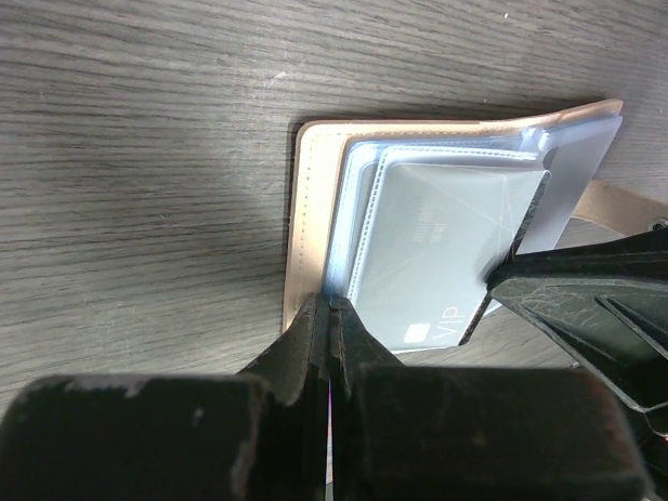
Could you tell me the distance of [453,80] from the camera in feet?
0.432

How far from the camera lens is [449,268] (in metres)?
0.156

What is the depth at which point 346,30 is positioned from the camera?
10.5 cm

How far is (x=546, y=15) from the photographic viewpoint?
0.137m

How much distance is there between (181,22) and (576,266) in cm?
13.9

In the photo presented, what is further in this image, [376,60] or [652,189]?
[652,189]

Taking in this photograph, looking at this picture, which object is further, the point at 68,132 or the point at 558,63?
the point at 558,63

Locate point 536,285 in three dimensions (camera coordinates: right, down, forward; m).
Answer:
(0.070, 0.012, 0.147)

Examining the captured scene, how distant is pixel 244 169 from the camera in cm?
11.1

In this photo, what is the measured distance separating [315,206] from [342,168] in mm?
14

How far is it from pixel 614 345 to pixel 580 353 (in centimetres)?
1.3

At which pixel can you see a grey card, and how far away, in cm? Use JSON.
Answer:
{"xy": [444, 259], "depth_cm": 15.2}

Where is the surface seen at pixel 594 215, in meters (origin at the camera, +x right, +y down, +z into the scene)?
(0.124, -0.016, 0.199)

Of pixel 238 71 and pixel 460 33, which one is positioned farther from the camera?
pixel 460 33

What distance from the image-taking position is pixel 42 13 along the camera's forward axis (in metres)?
0.074

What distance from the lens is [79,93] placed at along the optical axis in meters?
0.083

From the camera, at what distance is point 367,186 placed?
0.421 feet

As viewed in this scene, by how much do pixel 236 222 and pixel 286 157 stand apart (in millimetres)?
23
